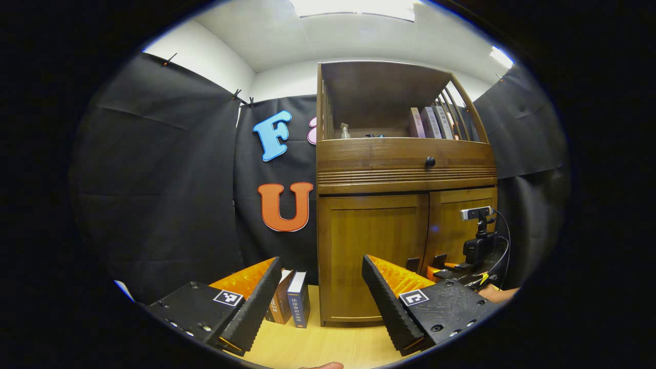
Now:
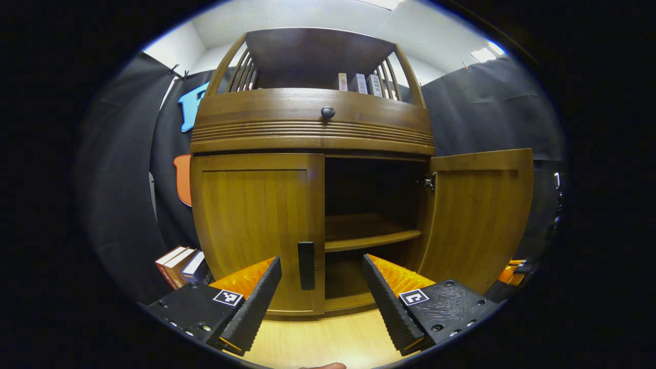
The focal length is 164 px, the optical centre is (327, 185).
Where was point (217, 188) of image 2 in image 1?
[345, 224]
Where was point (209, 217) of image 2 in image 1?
[332, 246]
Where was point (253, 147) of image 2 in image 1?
[378, 191]
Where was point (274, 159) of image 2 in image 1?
[394, 200]
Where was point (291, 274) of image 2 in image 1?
hidden
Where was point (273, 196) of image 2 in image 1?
[392, 228]
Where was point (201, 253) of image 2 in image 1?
[301, 274]
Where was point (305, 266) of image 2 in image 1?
hidden
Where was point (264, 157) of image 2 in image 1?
[386, 199]
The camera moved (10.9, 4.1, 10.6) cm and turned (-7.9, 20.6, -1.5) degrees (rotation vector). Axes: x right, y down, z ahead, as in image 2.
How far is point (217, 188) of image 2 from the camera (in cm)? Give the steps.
In image 1: (345, 224)
Lens distortion: too large to triangulate
Depth by eye: about 25.6 cm
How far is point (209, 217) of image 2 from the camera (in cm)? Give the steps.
In image 1: (332, 246)
Lens distortion: too large to triangulate
Depth by eye: about 26.0 cm
